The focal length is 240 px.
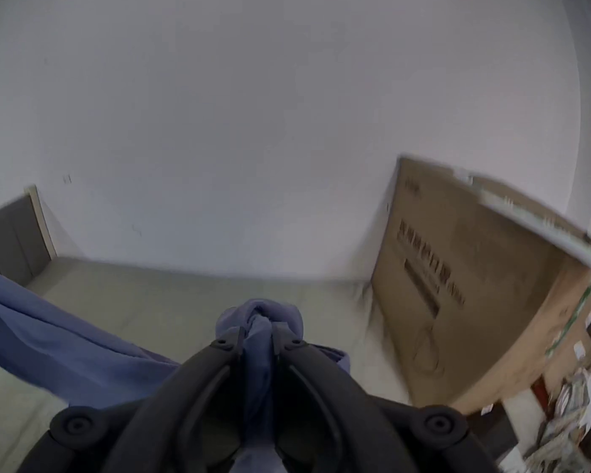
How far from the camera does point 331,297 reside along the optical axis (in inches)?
32.65

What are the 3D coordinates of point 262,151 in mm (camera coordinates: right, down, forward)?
(-94, -257, 690)

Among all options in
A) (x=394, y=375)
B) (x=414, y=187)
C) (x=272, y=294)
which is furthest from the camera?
(x=272, y=294)

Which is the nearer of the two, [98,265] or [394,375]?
[394,375]

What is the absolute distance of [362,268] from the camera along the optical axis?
91.7 cm

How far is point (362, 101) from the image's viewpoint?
635 mm

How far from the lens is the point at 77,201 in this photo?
69.9cm

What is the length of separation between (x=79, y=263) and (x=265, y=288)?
0.857m

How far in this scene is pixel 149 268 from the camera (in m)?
0.836

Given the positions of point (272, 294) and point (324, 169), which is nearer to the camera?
point (324, 169)

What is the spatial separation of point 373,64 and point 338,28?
0.485 feet

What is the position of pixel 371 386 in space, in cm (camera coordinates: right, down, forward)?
(20.6, 37.5, 52.2)

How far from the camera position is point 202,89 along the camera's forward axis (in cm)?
58.7

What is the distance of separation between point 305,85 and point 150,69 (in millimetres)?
488

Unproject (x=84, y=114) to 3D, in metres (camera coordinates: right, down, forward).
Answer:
(-0.740, -0.449, 0.554)

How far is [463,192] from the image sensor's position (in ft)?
1.453

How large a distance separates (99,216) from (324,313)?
0.939 meters

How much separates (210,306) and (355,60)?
2.898 feet

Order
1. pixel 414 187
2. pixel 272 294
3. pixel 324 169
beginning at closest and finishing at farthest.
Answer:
1. pixel 414 187
2. pixel 324 169
3. pixel 272 294

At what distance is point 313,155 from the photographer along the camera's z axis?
0.706 m

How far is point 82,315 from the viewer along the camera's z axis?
0.544 meters

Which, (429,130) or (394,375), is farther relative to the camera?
(429,130)

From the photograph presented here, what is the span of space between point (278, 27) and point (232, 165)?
453 millimetres
